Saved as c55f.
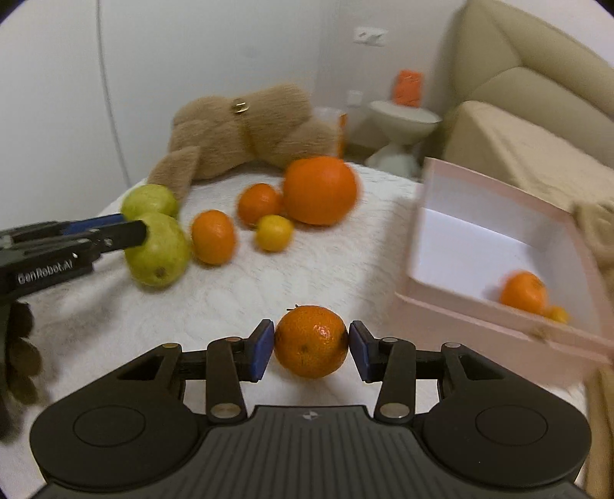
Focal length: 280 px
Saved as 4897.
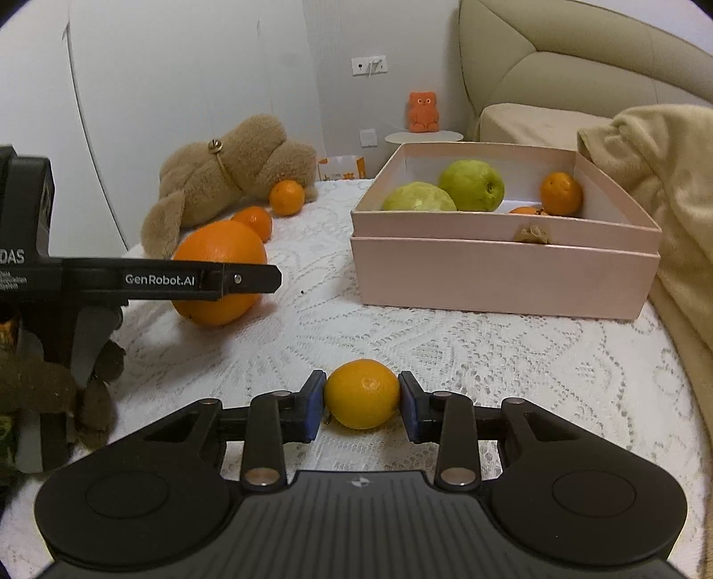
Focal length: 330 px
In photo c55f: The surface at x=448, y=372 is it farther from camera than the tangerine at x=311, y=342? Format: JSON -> {"estimate": false}
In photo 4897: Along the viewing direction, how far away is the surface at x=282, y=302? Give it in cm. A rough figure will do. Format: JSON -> {"estimate_cm": 24}
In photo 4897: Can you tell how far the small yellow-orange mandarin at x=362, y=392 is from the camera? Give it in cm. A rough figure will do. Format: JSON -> {"estimate_cm": 12}
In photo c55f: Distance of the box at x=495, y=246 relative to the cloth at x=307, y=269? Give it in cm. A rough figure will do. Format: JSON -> {"estimate_cm": 23}
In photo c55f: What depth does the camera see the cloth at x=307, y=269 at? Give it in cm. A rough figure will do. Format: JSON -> {"estimate_cm": 25}
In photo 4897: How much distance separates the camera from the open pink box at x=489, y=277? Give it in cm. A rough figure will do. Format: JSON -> {"estimate_cm": 19}
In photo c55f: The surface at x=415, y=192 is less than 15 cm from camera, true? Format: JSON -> {"estimate": false}
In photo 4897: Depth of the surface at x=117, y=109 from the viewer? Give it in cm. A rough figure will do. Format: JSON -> {"estimate_cm": 48}
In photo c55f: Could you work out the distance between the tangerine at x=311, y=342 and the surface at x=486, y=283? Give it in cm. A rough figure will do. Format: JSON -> {"estimate_cm": 22}
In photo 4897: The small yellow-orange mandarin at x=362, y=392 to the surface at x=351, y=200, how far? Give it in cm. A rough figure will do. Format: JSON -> {"estimate_cm": 31}
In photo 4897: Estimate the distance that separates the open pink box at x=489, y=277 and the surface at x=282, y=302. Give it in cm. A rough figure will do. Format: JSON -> {"estimate_cm": 15}
